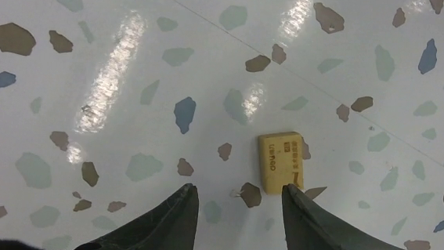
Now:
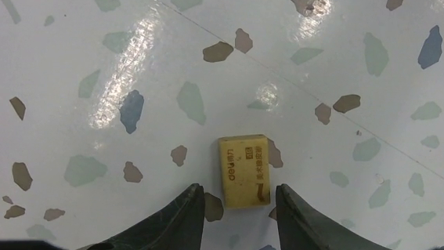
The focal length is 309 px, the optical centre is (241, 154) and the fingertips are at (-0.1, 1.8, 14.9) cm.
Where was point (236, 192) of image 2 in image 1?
[276, 180]
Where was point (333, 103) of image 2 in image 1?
[351, 103]
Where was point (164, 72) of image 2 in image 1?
[213, 81]
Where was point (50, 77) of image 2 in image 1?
[117, 87]
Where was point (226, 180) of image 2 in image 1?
[268, 170]
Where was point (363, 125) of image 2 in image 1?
[375, 122]
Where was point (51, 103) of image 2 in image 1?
[117, 109]
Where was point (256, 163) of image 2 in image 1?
[292, 155]
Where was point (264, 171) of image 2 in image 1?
[299, 161]
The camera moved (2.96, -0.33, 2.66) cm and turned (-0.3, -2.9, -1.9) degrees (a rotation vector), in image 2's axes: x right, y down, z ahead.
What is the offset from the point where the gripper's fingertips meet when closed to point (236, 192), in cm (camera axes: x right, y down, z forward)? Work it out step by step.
In image 1: (276, 180)
Lens distortion: small
Corrected for the turn = (276, 180) rotated by (0.3, 2.9, 1.9) degrees = (291, 180)
Disparity in x = 291 - 236 = 55 px
Pixels from centre = 291 - 241 = 50 px
Depth = (focal length * move right - pixels from centre * move ahead) / disparity = (309 * 2.96 - 50 * 2.66) / 55 = (914.64 - 133) / 55 = 781.64 / 55 = 14.2 cm
Right of the camera = (x - centre x) * depth / focal length = (236 - 241) * 14.2 / 309 = -0.2 cm
Down from the camera = (y - centre y) * depth / focal length = (192 - 154) * 14.2 / 309 = 1.7 cm
From the fingertips = (right, down, depth) - fingertips = (-0.2, 1.7, 14.2) - (-0.1, 1.8, 14.9) = (-0.1, -0.1, -0.7) cm
Would closing now pinch that exact spot? yes
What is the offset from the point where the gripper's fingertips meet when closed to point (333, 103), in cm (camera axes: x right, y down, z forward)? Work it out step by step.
In image 1: (351, 103)
Lens distortion: small
Corrected for the turn = (351, 103) rotated by (0.3, 2.9, 1.9) degrees = (371, 104)
Disparity in x = 371 - 333 = 38 px
Pixels from centre = 371 - 241 = 130 px
Depth = (focal length * move right - pixels from centre * move ahead) / disparity = (309 * 2.96 - 130 * 2.66) / 38 = (914.64 - 345.8) / 38 = 568.84 / 38 = 15.0 cm
Right of the camera = (x - centre x) * depth / focal length = (333 - 241) * 15.0 / 309 = 4.5 cm
Down from the camera = (y - centre y) * depth / focal length = (103 - 154) * 15.0 / 309 = -2.5 cm
From the fingertips = (right, down, depth) - fingertips = (4.5, -2.5, 15.0) - (-0.1, 1.8, 14.9) = (4.6, -4.3, 0.1) cm
Would closing now pinch that exact spot? no
